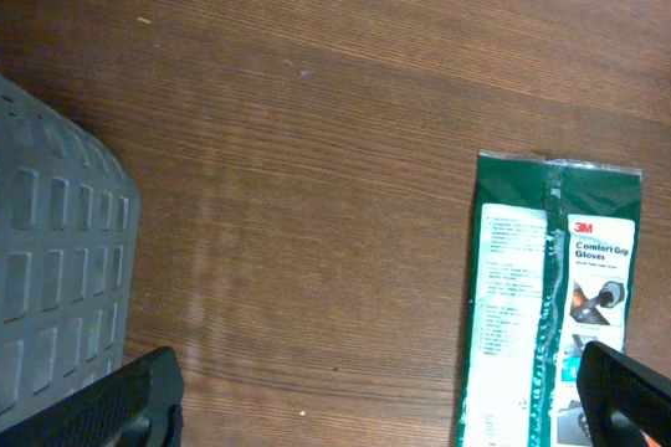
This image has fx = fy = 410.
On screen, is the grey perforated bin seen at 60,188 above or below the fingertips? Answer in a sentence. In the camera image, the grey perforated bin seen at 60,188 is above the fingertips.
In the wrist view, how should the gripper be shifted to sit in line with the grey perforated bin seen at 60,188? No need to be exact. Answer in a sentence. Adjust 16 centimeters to the left and 0 centimeters up.
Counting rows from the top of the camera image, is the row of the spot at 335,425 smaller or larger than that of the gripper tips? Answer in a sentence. The row number is larger for the spot at 335,425.
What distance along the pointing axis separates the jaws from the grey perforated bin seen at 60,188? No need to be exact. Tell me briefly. 12 centimeters from the fingertips.
